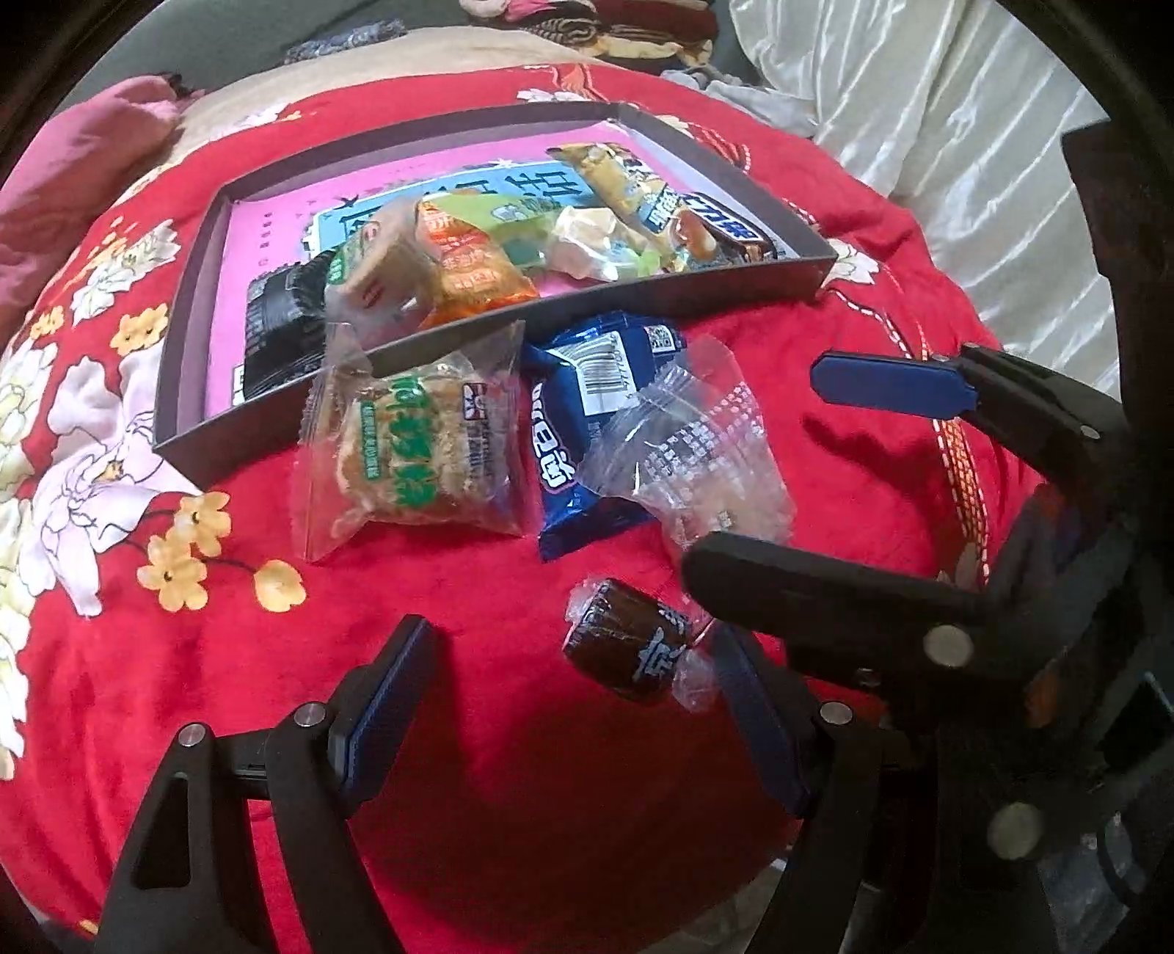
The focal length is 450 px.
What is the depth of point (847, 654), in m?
0.062
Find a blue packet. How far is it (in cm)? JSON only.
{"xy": [587, 425], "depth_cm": 12.7}
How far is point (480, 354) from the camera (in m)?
0.125
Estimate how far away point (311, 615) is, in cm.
11.3
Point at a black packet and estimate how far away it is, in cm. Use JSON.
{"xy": [278, 323], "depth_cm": 12.7}
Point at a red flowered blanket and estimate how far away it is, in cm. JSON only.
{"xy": [478, 734], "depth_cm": 10.9}
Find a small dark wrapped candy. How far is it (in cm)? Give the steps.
Location: (624, 646)
Opposite edges: (566, 610), (677, 667)
Span in the image = sqrt((677 - 566)**2 + (667 - 610)**2) = 125 px
True span ~ 3.5 cm
Distance from the camera = focal length * true span / span in the image = 450 * 3.5 / 125 = 12.6 cm
